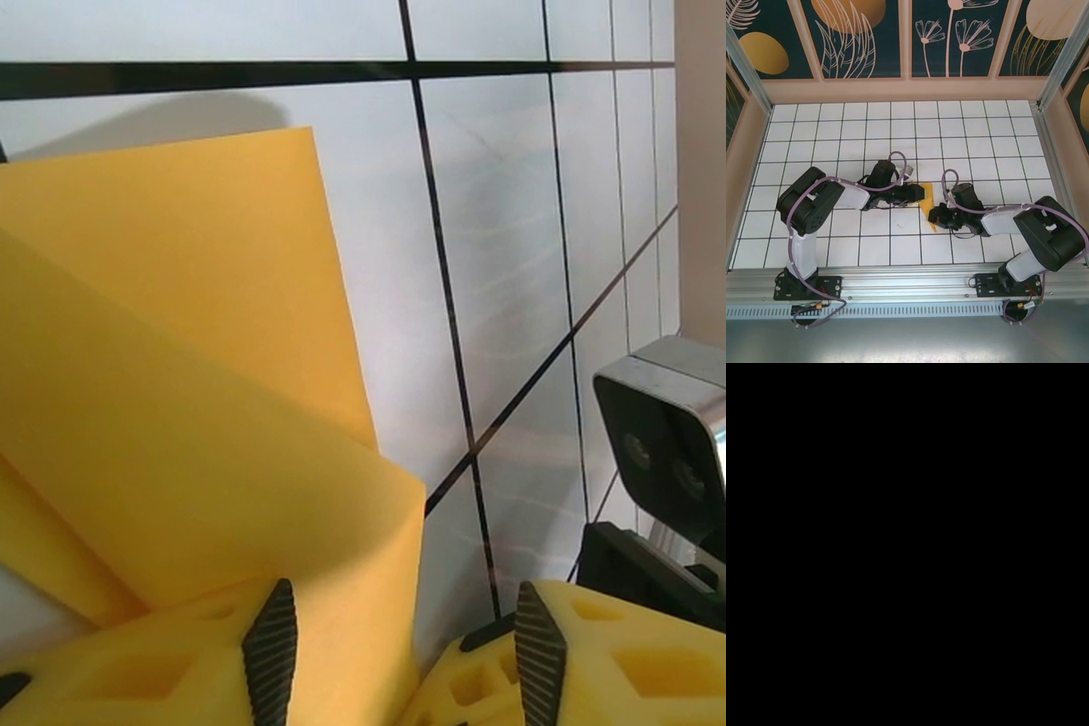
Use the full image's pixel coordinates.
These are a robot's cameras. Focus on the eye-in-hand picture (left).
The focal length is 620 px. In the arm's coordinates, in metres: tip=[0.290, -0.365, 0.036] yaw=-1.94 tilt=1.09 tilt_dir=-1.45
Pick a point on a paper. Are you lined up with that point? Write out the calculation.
Paper: pixel (134, 394)
Where the gripper would land if lowered vertically: (312, 585)
Error right in the picture ≈ -0.028 m
Error up in the picture ≈ 0.032 m
Picture right, in the arm's axes = (cos(yaw), sin(yaw)) = (cos(-1.94), sin(-1.94)) = (-0.361, -0.933)
Picture up, in the arm's axes = (-sin(yaw), cos(yaw)) = (0.933, -0.361)
Move = error right * picture right + error up * picture up = -0.028 * (-0.361, -0.933) + 0.032 * (0.933, -0.361) = (0.040, 0.015) m
Goal = tip + move = (0.290, -0.365) + (0.040, 0.015) = (0.330, -0.350) m
Distance to move = sqrt(0.040^2 + 0.015^2) = 0.043 m
Lined up (within 0.02 m)? 0.043 >= 0.02, so no
